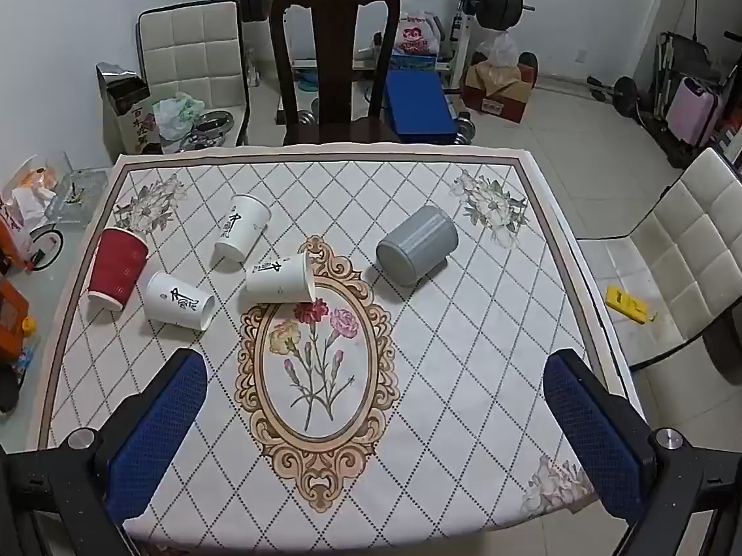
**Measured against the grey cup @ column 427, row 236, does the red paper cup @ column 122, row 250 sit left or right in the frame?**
left

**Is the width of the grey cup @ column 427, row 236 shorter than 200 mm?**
yep

